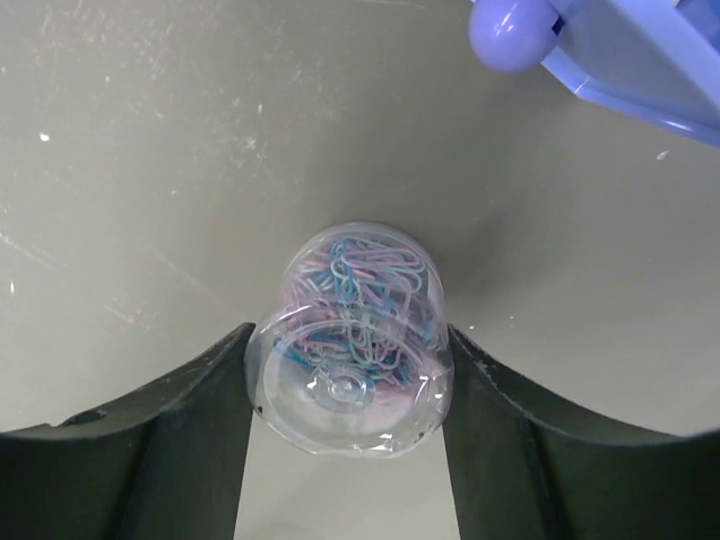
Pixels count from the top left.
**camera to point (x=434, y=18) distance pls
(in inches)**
Roughly 5.0 inches from the viewpoint.

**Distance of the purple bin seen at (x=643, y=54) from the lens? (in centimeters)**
The camera is 7.1 centimeters from the purple bin seen at (x=643, y=54).

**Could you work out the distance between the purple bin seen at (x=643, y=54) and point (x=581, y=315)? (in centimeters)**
Straight line: 11.2 centimeters.

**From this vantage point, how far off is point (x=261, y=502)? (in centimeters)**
Estimated at 9.4 centimeters.

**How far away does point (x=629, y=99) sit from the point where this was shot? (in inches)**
Looks like 4.0 inches.

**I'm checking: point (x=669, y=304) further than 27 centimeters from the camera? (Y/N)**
N

